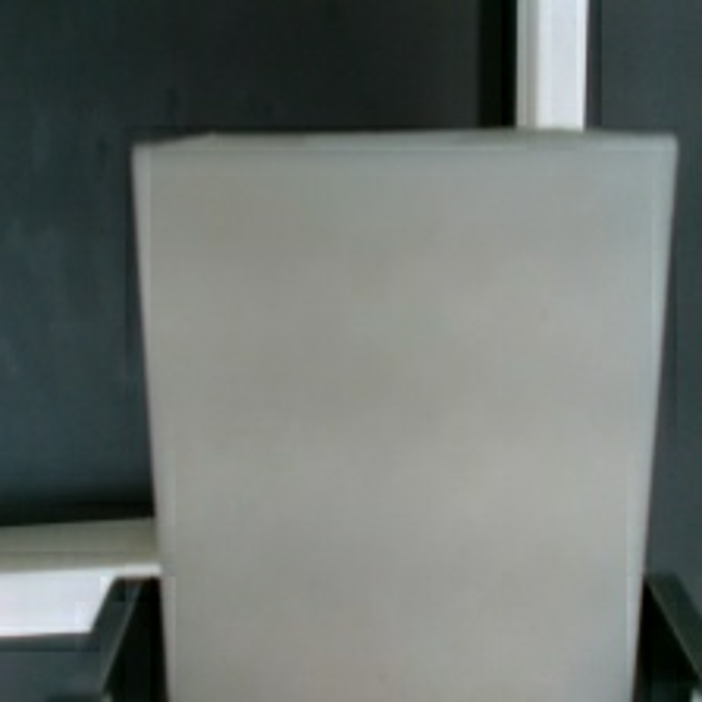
1. Judge whether the spot at pixel (4, 246) lies more than 16 cm away from the camera.
A) No B) Yes
B) Yes
2. How far does the camera sit from the spot at pixel (343, 39)?
A) 48 cm B) 24 cm C) 12 cm
B) 24 cm
3. What's the range from the camera to the spot at pixel (45, 130)?
A) 16 cm B) 24 cm C) 53 cm D) 36 cm
B) 24 cm
4. Camera-to-spot at pixel (120, 70) range?
A) 24 cm B) 12 cm C) 6 cm
A) 24 cm
5. How far away from the viewer does the spot at pixel (76, 54) sit?
A) 11 cm B) 24 cm
B) 24 cm
6. Need depth of the spot at pixel (76, 139) from the camera.
A) 17 cm B) 12 cm C) 24 cm
C) 24 cm
7. Next, the distance between the spot at pixel (4, 246) and the spot at pixel (76, 139).
A) 3 cm B) 5 cm
B) 5 cm
8. How much distance separates the camera from the spot at pixel (148, 546)?
A) 120 cm B) 12 cm C) 56 cm D) 26 cm
D) 26 cm
